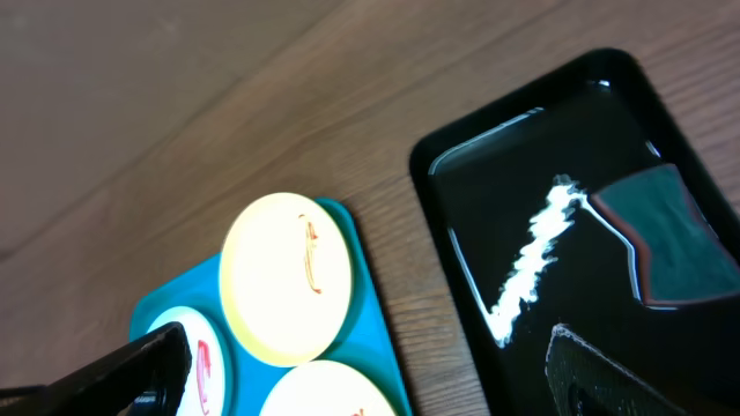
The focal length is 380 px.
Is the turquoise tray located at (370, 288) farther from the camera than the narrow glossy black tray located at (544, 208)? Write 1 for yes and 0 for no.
1
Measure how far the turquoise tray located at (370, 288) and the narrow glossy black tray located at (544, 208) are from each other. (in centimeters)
17.3 cm
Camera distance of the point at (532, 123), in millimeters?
327 mm
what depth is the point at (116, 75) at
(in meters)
0.504 m
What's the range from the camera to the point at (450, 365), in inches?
12.8 in
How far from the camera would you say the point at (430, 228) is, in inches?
13.5 in
